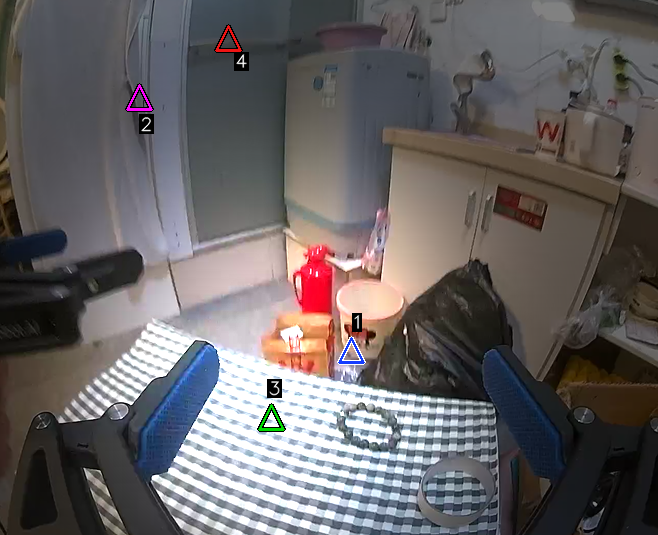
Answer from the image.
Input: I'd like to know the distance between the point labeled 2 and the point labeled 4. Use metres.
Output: My estimate is 0.458 m.
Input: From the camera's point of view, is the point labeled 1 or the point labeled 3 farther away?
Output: The point labeled 1, I'd say.
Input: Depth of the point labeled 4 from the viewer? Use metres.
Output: The point labeled 4 sits about 1.035 m away.
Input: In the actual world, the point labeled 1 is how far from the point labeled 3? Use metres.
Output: Somewhere around 0.789 m.
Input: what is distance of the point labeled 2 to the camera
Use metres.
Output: Maybe 0.880 m.
